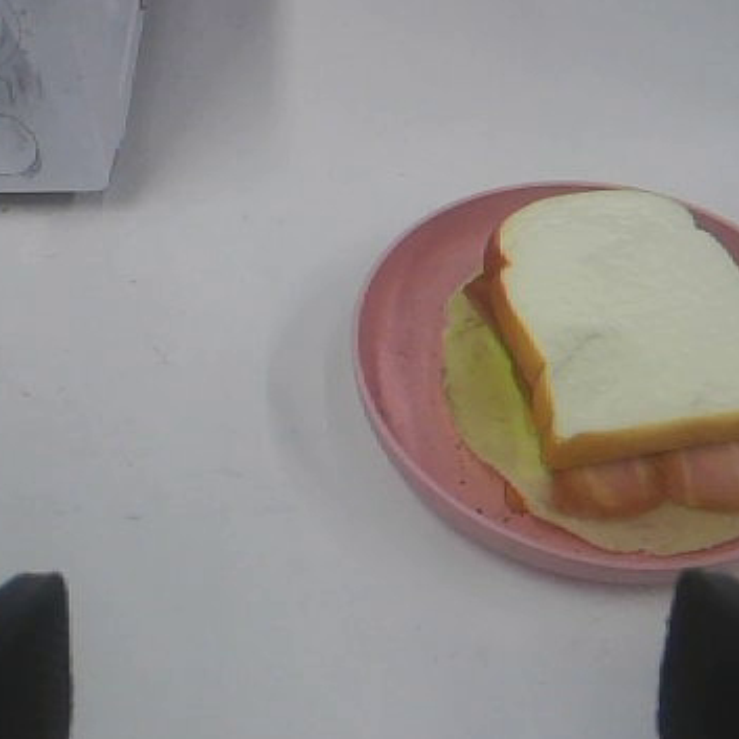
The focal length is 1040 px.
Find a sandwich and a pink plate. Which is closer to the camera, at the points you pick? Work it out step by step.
Sandwich: at (624, 379), depth ≈ 39.7 cm
Pink plate: at (400, 312), depth ≈ 47.1 cm
Comparison: 39.7 < 47.1
Closer to the camera: sandwich
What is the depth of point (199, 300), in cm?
48.9
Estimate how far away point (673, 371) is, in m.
0.401
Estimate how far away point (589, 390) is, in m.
0.394
